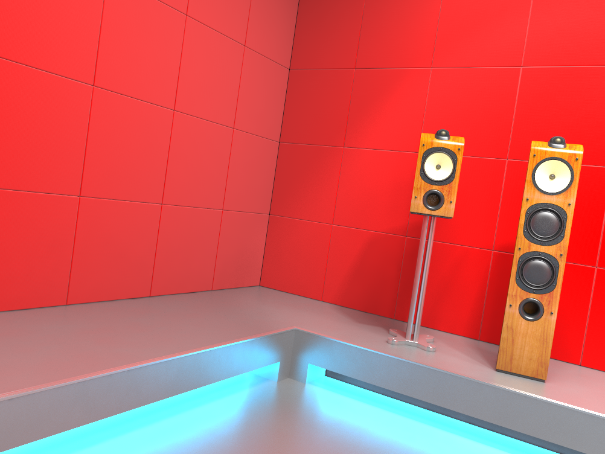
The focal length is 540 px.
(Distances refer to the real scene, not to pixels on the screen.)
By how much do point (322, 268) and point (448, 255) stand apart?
829mm

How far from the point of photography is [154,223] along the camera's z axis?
9.24ft

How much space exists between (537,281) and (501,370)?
0.42 meters

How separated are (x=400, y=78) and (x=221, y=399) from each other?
2111mm

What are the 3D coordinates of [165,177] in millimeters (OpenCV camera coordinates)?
(-726, -264, 2838)

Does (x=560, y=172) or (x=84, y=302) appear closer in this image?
(x=560, y=172)

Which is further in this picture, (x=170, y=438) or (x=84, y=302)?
(x=84, y=302)

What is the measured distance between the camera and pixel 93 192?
2.47 m

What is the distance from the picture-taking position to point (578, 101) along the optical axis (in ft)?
8.95

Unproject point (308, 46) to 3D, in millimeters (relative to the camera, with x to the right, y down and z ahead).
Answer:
(38, -1210, 3578)

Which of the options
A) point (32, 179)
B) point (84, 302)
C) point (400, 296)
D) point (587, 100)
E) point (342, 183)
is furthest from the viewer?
point (342, 183)

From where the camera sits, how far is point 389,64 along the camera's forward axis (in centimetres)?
327

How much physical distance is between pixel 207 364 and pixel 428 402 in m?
0.95

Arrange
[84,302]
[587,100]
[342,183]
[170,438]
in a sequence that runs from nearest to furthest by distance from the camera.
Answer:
[170,438] < [84,302] < [587,100] < [342,183]

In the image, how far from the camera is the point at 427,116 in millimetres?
3134

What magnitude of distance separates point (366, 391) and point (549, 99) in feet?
5.81

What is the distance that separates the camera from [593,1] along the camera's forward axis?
8.88ft

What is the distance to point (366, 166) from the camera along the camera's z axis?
10.9ft

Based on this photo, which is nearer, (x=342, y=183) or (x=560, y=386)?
(x=560, y=386)

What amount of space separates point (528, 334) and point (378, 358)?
2.14 ft

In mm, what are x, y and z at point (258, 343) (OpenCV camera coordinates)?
(-196, 517, 2370)

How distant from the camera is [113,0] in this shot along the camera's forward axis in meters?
2.42

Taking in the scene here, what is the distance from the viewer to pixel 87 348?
1.89m
